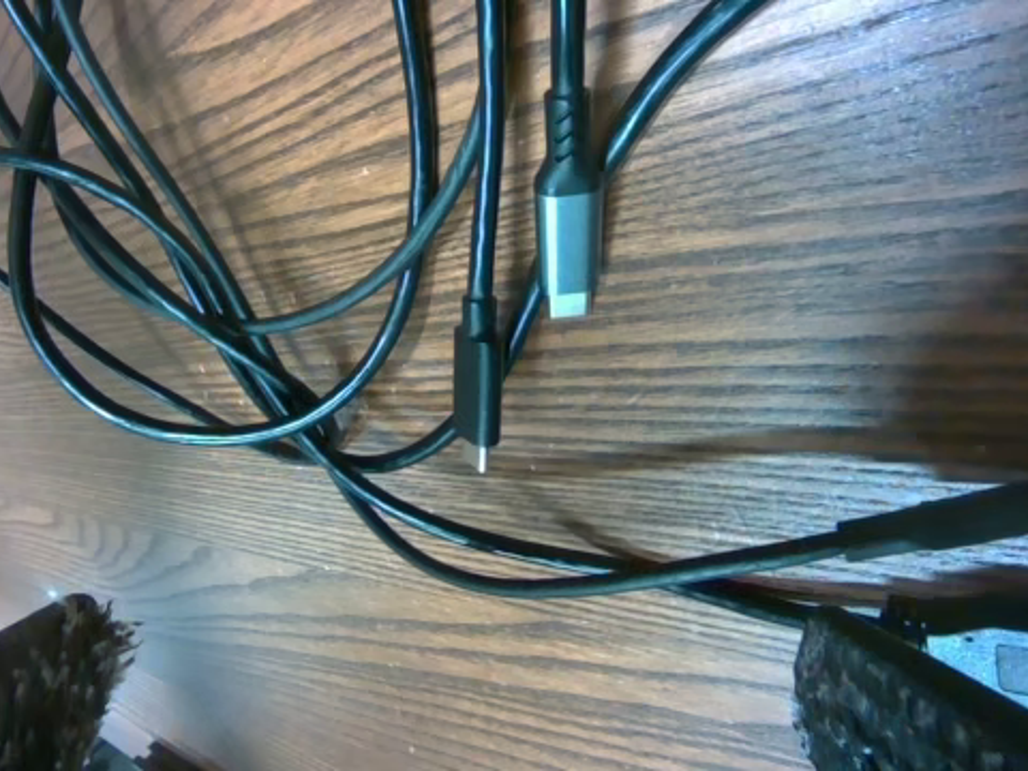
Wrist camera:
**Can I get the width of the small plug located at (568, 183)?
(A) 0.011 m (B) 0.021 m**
(A)

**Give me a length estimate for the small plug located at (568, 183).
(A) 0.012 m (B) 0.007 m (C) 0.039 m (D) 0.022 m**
(C)

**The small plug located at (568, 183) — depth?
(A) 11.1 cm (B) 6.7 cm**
(A)

